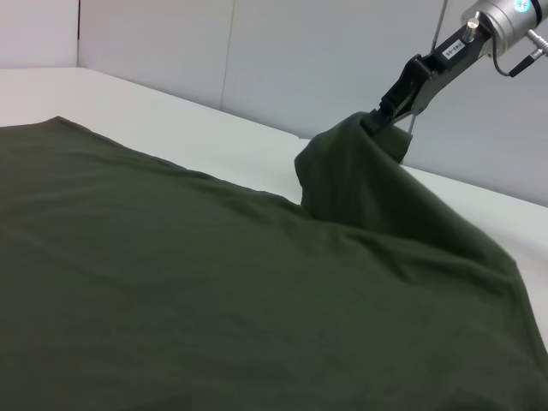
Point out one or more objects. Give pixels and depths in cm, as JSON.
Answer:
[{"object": "pale wall", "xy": [300, 60], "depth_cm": 94.1}]

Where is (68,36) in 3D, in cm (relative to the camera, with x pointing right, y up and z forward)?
(-43.0, 37.3, 113.6)

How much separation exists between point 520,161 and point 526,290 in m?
0.370

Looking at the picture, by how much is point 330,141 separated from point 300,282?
0.693 ft

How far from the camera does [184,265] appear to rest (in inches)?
17.59

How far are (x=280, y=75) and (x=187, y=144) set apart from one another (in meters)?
0.274

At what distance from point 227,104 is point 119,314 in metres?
0.730

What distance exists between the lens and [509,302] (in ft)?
1.524

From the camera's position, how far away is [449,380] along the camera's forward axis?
35.8 cm

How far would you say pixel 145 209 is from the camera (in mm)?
540

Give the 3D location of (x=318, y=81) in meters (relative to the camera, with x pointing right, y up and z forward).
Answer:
(0.089, 0.228, 0.934)

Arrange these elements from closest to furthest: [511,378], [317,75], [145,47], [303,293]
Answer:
1. [511,378]
2. [303,293]
3. [317,75]
4. [145,47]

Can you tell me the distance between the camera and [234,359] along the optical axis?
1.128ft

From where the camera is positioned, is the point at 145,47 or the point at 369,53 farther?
the point at 145,47

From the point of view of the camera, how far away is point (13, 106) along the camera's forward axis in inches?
32.06

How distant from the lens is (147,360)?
32.8 centimetres

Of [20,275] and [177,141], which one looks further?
[177,141]

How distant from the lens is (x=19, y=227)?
1.515ft
